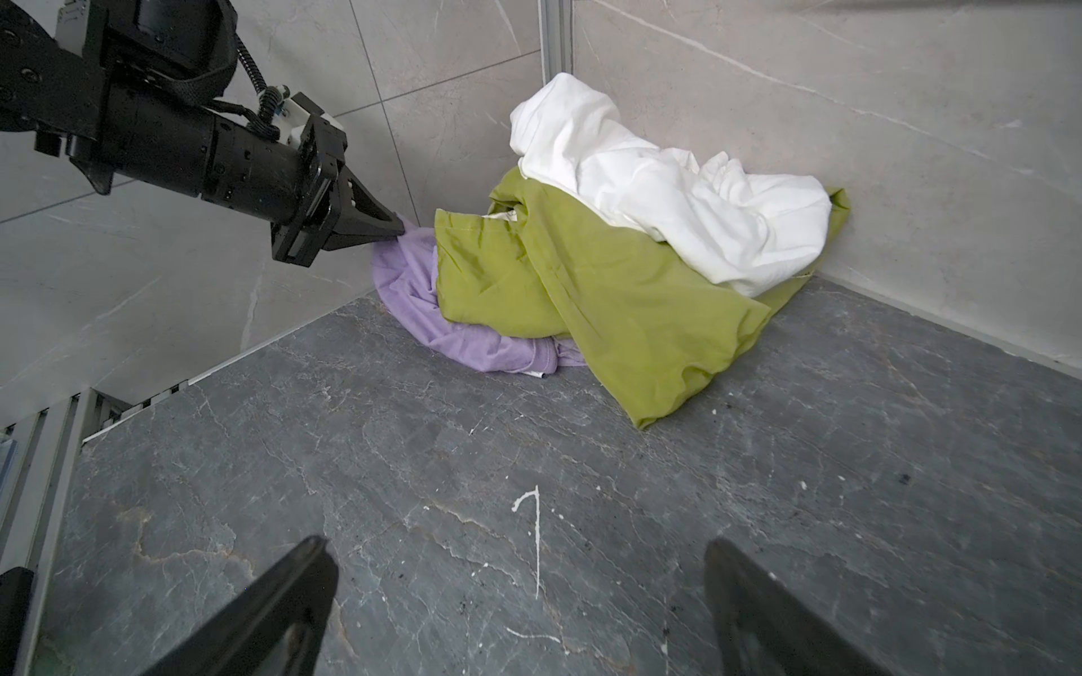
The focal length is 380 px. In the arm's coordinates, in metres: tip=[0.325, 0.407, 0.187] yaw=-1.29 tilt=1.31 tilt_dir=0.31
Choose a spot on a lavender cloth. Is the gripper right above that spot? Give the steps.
Lavender cloth: at (403, 259)
Going straight down, the gripper lands: below the picture
Error right in the picture ~ -0.120 m
Error up in the picture ~ 0.294 m
Picture right, in the arm's axes = (cos(yaw), sin(yaw)) = (cos(-1.29), sin(-1.29)) = (0.277, -0.961)
Picture up, in the arm's axes = (-sin(yaw), cos(yaw)) = (0.961, 0.277)
Move = error right * picture right + error up * picture up = -0.120 * (0.277, -0.961) + 0.294 * (0.961, 0.277) = (0.249, 0.197) m
Goal = tip + move = (0.325, 0.407) + (0.249, 0.197) = (0.574, 0.604) m
Length of the move = sqrt(0.249**2 + 0.197**2) = 0.318 m
Lined up (within 0.02 m)? 0.318 >= 0.02, so no
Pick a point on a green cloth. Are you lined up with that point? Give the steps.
Green cloth: at (554, 273)
Going straight down, the gripper lands: below the picture
Error right in the picture ~ 0.024 m
Error up in the picture ~ 0.232 m
Picture right, in the arm's axes = (cos(yaw), sin(yaw)) = (cos(-1.29), sin(-1.29)) = (0.277, -0.961)
Picture up, in the arm's axes = (-sin(yaw), cos(yaw)) = (0.961, 0.277)
Move = error right * picture right + error up * picture up = 0.024 * (0.277, -0.961) + 0.232 * (0.961, 0.277) = (0.230, 0.041) m
Goal = tip + move = (0.325, 0.407) + (0.230, 0.041) = (0.555, 0.448) m
Length of the move = sqrt(0.230**2 + 0.041**2) = 0.234 m
Lined up (within 0.02 m)? 0.234 >= 0.02, so no
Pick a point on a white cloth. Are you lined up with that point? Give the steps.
White cloth: at (741, 223)
Going straight down, the gripper lands: below the picture
Error right in the picture ~ 0.211 m
Error up in the picture ~ 0.300 m
Picture right, in the arm's axes = (cos(yaw), sin(yaw)) = (cos(-1.29), sin(-1.29)) = (0.277, -0.961)
Picture up, in the arm's axes = (-sin(yaw), cos(yaw)) = (0.961, 0.277)
Move = error right * picture right + error up * picture up = 0.211 * (0.277, -0.961) + 0.300 * (0.961, 0.277) = (0.347, -0.120) m
Goal = tip + move = (0.325, 0.407) + (0.347, -0.120) = (0.672, 0.287) m
Length of the move = sqrt(0.347**2 + (-0.120)**2) = 0.367 m
Lined up (within 0.02 m)? 0.367 >= 0.02, so no
